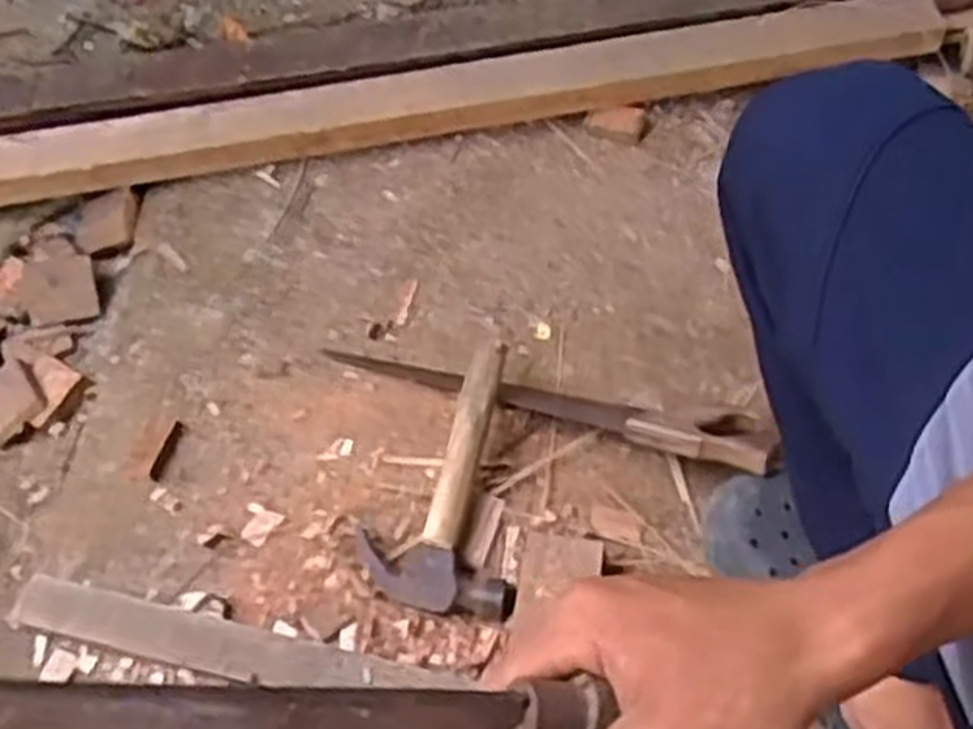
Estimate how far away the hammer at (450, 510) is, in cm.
85.0
